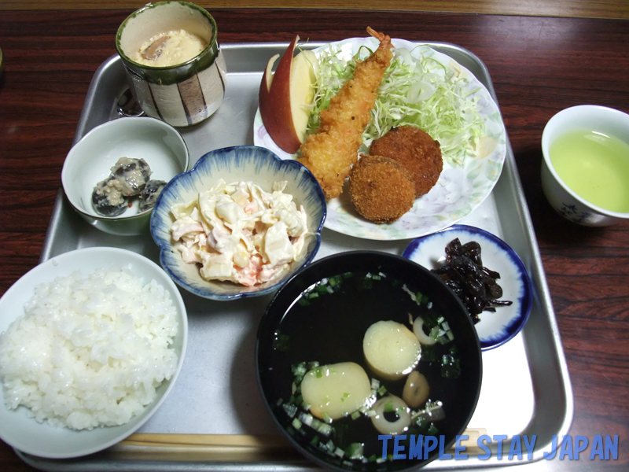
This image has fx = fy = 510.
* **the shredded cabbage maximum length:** 13.4cm.
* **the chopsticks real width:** 1.4cm.
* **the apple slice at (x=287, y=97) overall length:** 8.2cm.
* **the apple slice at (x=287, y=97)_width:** 3.8cm.
